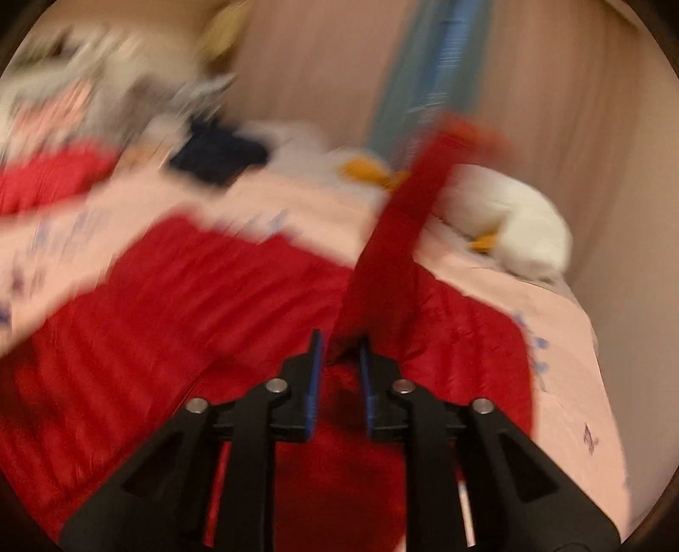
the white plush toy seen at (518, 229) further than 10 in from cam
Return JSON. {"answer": true}
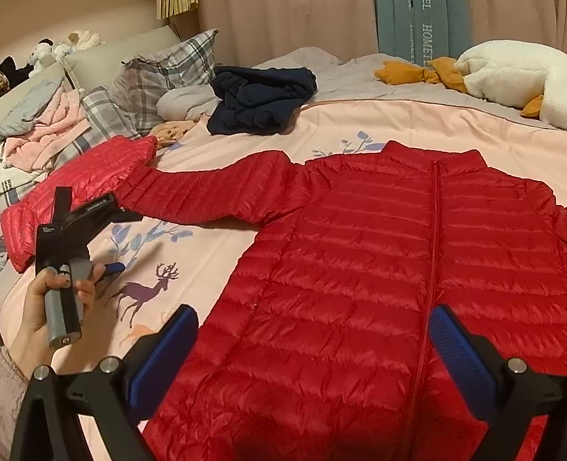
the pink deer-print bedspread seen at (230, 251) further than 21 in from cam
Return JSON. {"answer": false}
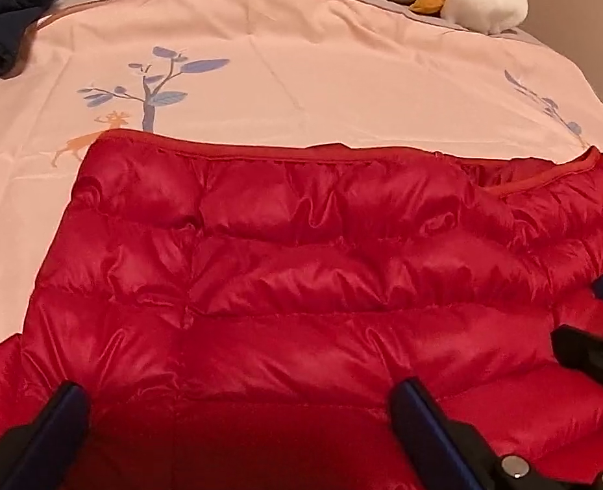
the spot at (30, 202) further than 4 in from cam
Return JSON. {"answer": true}
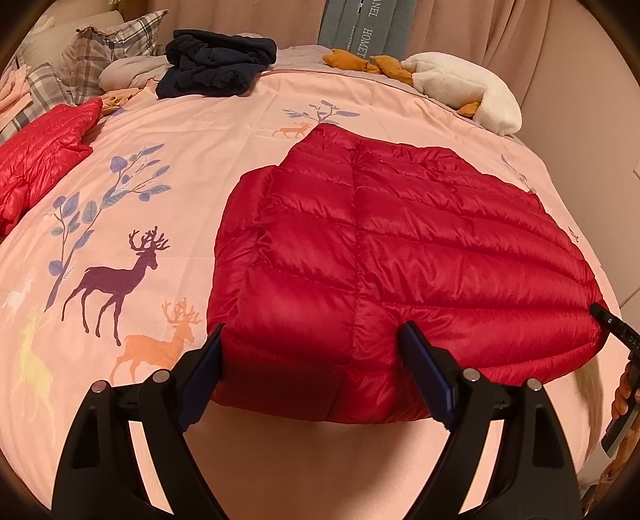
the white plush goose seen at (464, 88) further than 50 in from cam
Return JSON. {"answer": false}
